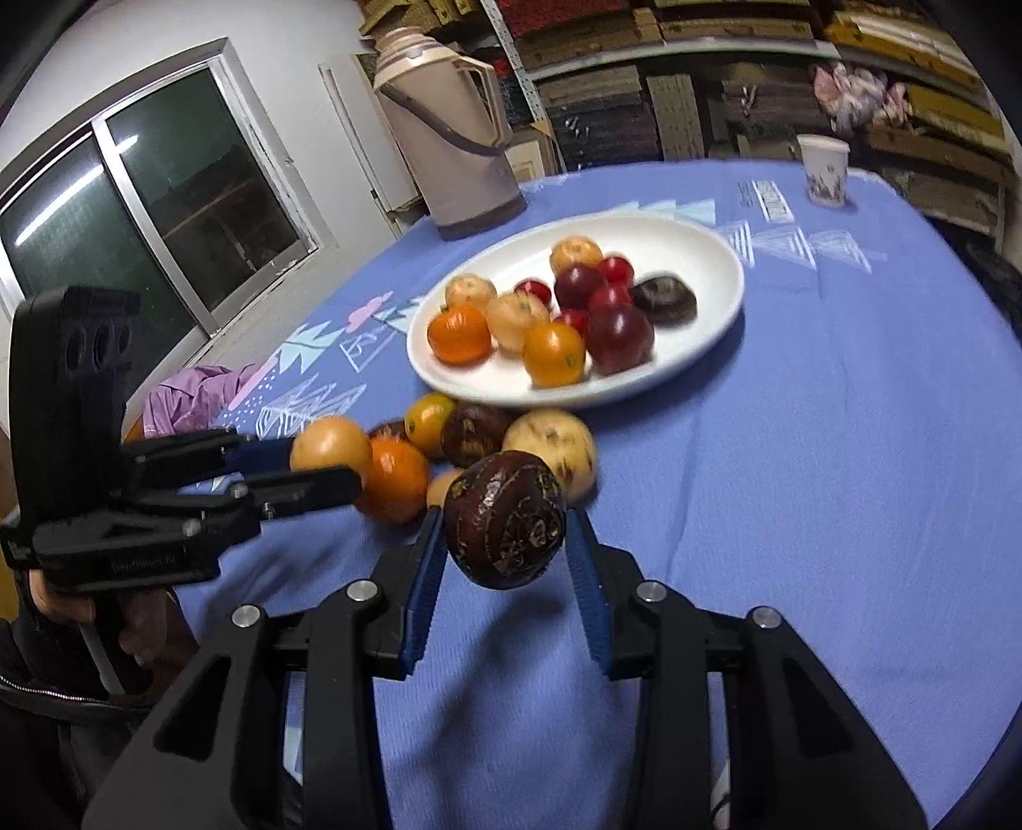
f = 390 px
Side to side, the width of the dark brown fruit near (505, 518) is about 3.7cm.
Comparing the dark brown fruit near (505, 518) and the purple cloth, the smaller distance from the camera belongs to the dark brown fruit.
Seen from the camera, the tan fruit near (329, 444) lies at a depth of 15.6cm.
